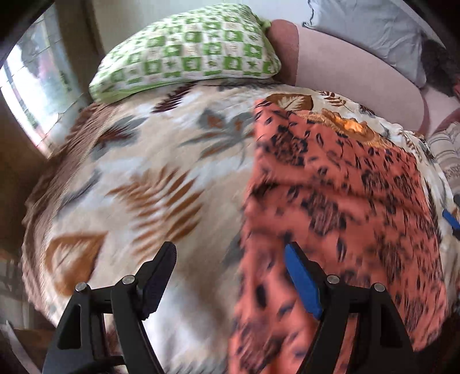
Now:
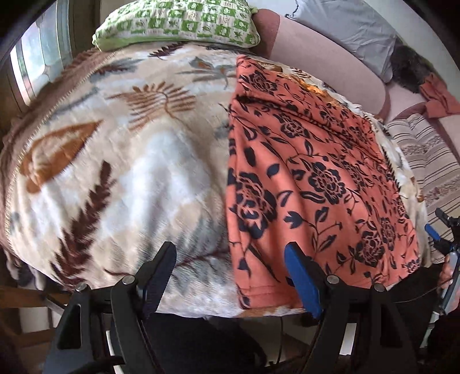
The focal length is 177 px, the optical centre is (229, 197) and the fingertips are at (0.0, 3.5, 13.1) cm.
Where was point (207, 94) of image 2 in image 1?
[217, 183]
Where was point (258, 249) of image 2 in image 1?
out of view
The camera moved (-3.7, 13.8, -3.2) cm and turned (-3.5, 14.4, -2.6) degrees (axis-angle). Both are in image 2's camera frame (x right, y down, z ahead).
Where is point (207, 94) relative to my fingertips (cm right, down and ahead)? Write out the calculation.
Same point in image 1: (217, 183)
Lens distortion: too large to triangulate
Depth by eye ~ 26.3 cm
Right of the camera ~ -3.7 cm
Down from the camera ~ -17.6 cm
From the fingertips = (right, down, depth) - fingertips = (-3.7, -17.6, 26.3) - (0.0, 3.5, 13.1) = (-3.7, -21.1, 13.2) cm
Would the fingertips close on that exact spot? no
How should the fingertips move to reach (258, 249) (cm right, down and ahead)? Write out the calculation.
Same point in image 1: out of view, so can't triangulate
Depth by eye ~ 15.2 cm
Right of the camera ~ 2.6 cm
Down from the camera ~ 4.6 cm
From the fingertips = (right, down, depth) - fingertips = (2.6, 4.6, 15.2) - (0.0, 3.5, 13.1) = (2.6, 1.1, 2.1) cm
Would the fingertips close on that exact spot? no
